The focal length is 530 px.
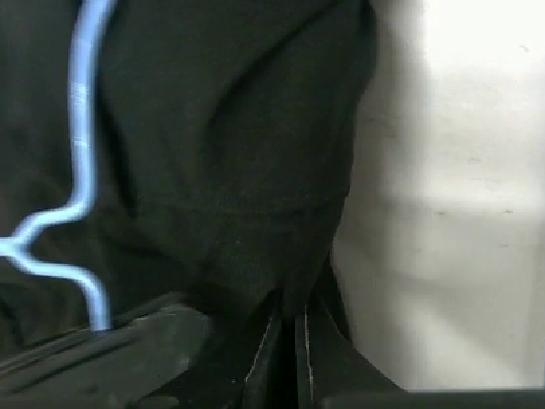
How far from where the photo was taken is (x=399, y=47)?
0.438 ft

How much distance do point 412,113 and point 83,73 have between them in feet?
0.288

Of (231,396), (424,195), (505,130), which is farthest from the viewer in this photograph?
(424,195)

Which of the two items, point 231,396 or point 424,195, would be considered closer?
point 231,396

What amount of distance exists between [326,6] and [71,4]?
0.073 m

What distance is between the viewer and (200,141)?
0.134 meters

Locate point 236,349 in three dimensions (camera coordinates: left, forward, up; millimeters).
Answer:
(6, 97, -27)

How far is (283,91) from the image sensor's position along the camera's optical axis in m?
0.126

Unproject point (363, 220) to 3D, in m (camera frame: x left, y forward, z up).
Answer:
(-0.027, 0.154, -0.005)

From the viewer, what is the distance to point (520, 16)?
109 millimetres

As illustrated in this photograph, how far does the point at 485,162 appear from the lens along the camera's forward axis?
0.123m

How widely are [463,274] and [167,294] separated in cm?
8.5

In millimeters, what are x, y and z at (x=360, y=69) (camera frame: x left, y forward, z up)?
(-21, 126, 32)

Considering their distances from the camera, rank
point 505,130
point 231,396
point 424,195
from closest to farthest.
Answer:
point 231,396
point 505,130
point 424,195

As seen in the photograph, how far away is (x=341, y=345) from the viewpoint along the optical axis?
0.097 meters

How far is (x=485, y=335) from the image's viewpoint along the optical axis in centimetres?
13.5

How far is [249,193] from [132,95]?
41 millimetres

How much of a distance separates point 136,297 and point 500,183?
10.8cm

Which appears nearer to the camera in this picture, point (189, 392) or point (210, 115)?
point (189, 392)

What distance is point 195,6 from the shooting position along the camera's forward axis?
128 mm

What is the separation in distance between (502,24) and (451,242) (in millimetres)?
54

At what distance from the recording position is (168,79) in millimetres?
135

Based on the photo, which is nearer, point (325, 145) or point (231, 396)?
point (231, 396)
